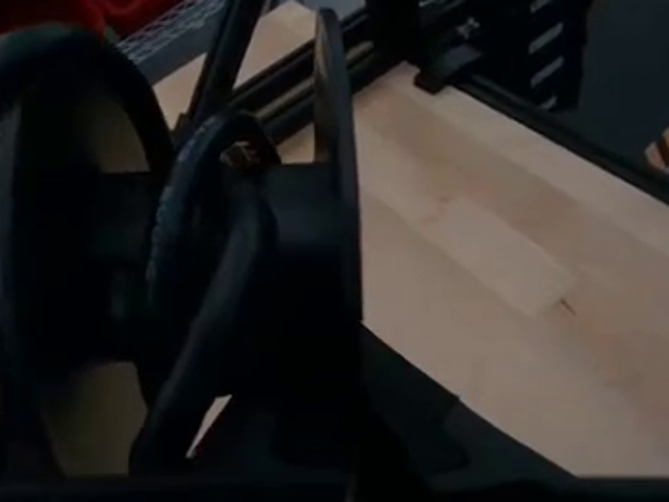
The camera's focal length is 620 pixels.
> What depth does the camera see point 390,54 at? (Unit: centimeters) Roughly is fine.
Estimated at 54 cm.
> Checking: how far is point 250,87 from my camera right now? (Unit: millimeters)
I'd estimate 540 mm.
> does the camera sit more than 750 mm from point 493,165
no
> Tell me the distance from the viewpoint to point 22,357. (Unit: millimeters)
Roughly 90 mm from the viewpoint.
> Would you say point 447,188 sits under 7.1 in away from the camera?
no
